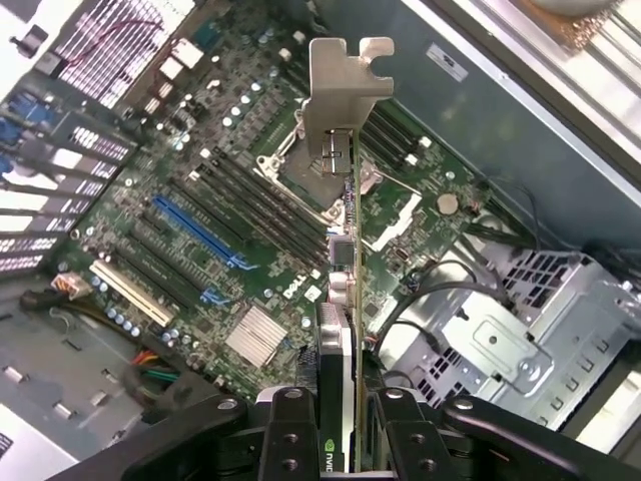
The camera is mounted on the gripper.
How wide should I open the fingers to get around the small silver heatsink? ~1.7 inches
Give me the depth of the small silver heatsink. ~14.3 inches
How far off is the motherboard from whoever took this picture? ~14.5 inches
